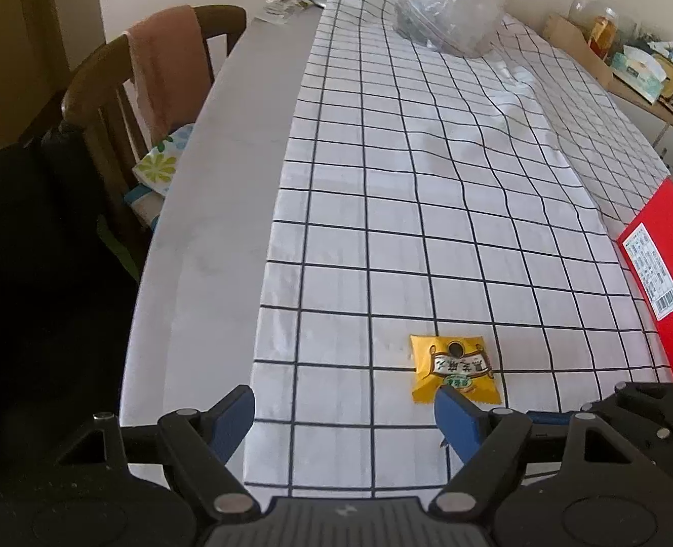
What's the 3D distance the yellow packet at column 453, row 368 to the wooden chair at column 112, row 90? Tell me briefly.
~63.5 cm

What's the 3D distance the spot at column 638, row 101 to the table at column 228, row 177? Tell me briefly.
~102.7 cm

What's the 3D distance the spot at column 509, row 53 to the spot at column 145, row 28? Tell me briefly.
~71.0 cm

